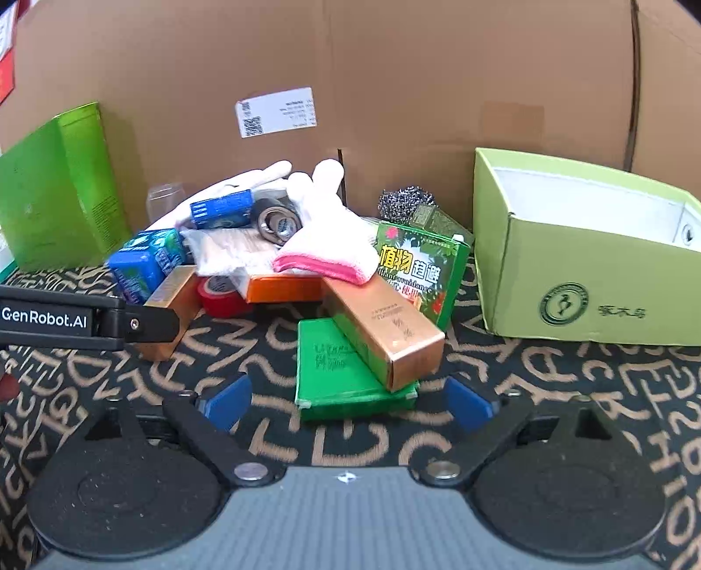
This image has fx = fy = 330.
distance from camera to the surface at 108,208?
32.0cm
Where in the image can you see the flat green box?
338,373
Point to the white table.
This photo doesn't show any white table.
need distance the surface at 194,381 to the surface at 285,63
27.9cm
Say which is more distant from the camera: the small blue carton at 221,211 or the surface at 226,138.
The surface at 226,138
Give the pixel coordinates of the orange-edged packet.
281,287
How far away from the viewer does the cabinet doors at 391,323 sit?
I don't see the cabinet doors anywhere in the frame.
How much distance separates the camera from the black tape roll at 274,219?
24.1cm
